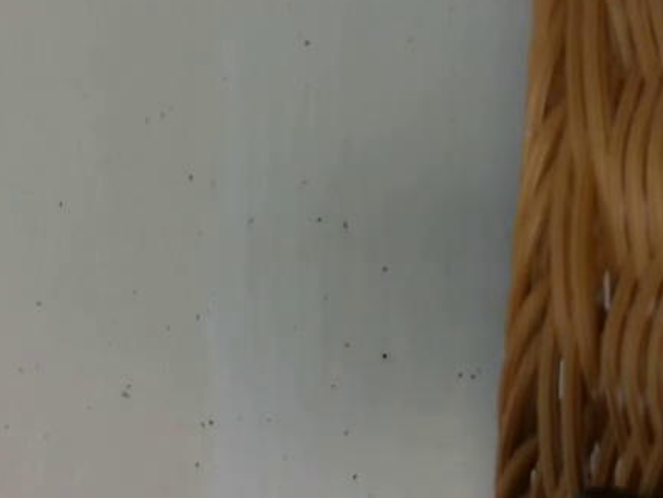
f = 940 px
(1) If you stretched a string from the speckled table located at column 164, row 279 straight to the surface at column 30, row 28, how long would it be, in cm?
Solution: 5.1 cm.
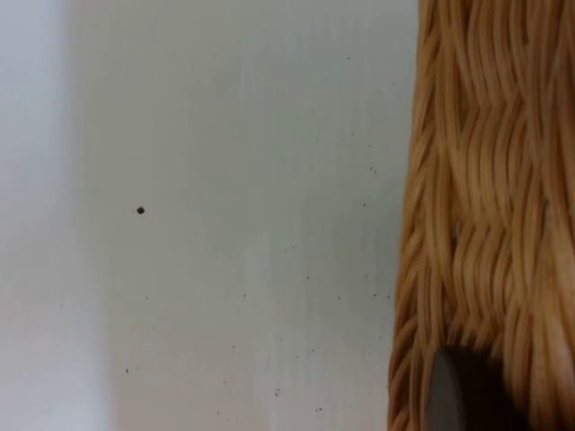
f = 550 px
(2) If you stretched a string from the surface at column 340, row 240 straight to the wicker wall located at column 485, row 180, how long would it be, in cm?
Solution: 9.3 cm.
